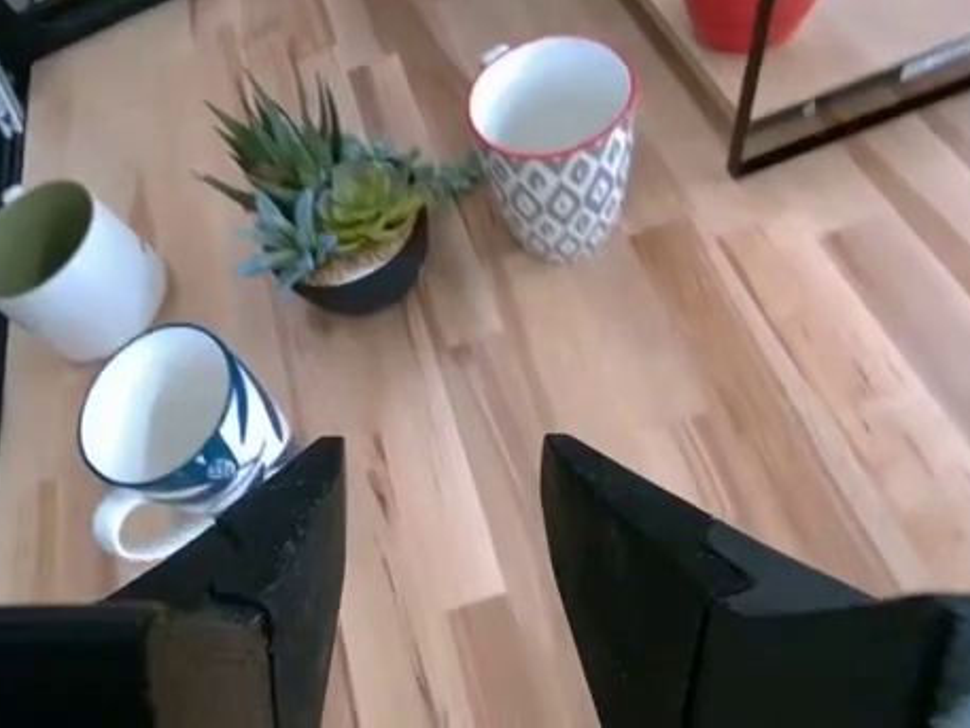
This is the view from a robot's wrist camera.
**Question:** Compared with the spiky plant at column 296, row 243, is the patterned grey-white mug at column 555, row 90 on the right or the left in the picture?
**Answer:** right

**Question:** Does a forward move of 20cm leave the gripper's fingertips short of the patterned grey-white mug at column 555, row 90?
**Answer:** yes

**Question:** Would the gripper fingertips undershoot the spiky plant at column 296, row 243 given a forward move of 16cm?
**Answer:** yes

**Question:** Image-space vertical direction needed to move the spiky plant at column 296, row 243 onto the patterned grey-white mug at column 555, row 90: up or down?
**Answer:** up

